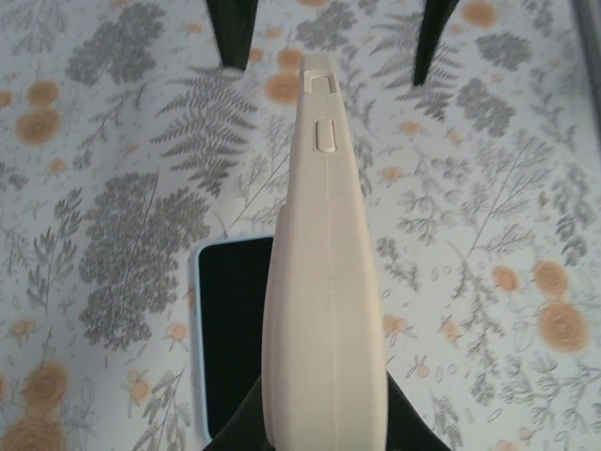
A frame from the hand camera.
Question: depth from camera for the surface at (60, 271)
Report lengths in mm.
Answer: 335 millimetres.

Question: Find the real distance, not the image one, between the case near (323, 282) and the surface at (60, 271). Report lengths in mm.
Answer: 335 millimetres.

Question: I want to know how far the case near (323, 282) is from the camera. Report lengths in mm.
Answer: 66 millimetres.

